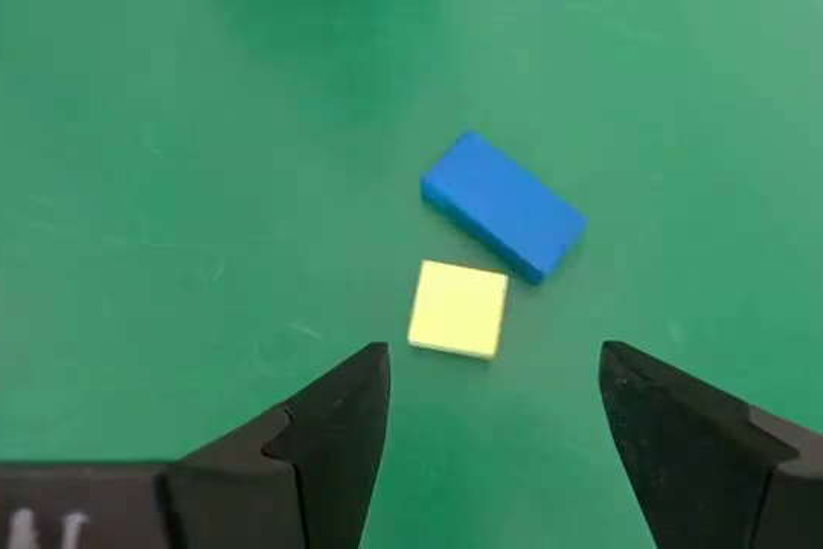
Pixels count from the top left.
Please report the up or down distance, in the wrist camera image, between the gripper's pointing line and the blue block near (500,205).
Up 1.6 cm
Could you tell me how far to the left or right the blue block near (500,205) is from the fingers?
Right 1.0 cm
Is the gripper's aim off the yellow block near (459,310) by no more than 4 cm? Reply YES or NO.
YES
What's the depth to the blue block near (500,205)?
18.4 cm
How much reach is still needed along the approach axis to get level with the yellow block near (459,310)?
6.1 cm
